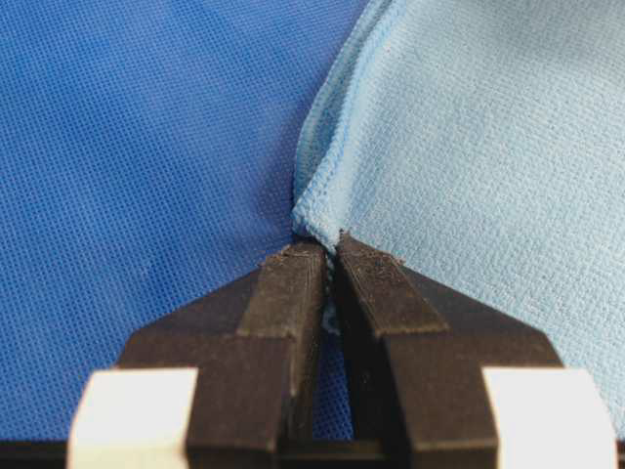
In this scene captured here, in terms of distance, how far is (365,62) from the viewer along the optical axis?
176 mm

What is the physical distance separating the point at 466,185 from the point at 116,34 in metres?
0.106

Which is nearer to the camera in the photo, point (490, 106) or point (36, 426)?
point (36, 426)

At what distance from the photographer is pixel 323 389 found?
158 millimetres

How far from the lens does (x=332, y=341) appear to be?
161 millimetres

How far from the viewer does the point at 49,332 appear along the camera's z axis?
0.478ft

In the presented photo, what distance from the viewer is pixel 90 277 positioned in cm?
15.0

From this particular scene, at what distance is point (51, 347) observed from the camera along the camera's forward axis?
145mm

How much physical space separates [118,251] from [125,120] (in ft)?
0.120

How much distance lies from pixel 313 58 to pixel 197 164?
0.045 meters

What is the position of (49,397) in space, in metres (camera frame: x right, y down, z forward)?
(-0.059, 0.039, 0.144)

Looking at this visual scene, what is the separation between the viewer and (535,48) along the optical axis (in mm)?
170

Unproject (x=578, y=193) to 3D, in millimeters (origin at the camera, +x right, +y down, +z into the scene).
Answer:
(76, -10, 170)

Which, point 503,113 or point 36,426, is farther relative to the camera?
point 503,113

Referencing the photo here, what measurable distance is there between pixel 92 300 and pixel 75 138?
0.045m

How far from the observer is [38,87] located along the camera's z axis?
168 millimetres

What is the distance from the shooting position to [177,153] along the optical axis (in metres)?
0.162

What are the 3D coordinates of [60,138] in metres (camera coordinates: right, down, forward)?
(-0.063, -0.024, 0.163)

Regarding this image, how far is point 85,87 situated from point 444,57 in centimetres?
10.2

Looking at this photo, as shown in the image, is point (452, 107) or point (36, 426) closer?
point (36, 426)

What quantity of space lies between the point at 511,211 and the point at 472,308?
0.273 ft
